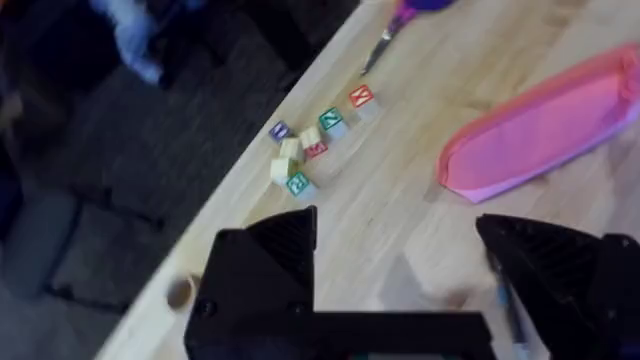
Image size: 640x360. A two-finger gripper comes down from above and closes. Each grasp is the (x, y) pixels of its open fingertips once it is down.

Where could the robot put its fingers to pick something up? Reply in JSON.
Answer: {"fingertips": [[292, 201], [318, 177]]}

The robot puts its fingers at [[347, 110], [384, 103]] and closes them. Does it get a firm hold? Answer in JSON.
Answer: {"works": true}

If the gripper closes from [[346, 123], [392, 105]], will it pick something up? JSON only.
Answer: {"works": false, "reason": "blocked"}

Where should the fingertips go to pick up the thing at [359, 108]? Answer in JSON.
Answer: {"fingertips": [[350, 113], [381, 94]]}

